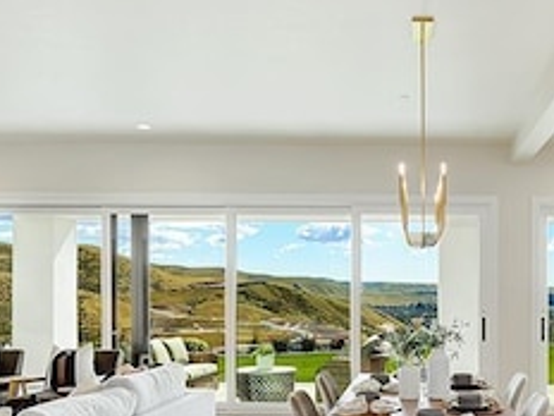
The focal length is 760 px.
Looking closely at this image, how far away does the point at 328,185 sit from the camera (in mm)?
8099

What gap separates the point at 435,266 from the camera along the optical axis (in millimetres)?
8042

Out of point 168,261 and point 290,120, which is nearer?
point 290,120

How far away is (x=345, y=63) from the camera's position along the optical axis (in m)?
5.35

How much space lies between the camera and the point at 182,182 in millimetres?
8391

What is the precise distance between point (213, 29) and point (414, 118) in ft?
8.49

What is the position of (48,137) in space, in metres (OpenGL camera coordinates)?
(-2.26, 0.68, -8.50)

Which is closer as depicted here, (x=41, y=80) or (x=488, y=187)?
(x=41, y=80)

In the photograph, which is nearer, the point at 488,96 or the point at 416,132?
the point at 488,96

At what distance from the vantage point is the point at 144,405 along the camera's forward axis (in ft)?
15.9

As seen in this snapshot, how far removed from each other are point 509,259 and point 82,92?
14.2ft

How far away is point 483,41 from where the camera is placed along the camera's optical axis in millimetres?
4716

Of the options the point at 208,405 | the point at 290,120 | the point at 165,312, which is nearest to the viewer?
the point at 208,405

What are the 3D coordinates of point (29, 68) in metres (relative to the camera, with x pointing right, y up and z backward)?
(-1.70, 0.96, -6.00)

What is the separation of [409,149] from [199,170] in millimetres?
2224

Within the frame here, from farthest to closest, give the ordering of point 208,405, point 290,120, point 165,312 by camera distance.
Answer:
1. point 165,312
2. point 290,120
3. point 208,405

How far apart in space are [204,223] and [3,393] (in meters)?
2.55

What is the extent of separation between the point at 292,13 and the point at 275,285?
167 inches

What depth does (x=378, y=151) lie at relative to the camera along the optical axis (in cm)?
804

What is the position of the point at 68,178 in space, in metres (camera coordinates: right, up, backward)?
(-2.12, 0.27, -8.64)

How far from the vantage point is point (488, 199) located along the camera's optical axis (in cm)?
777

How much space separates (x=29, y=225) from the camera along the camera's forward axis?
349 inches

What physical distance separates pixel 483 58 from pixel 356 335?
379 cm
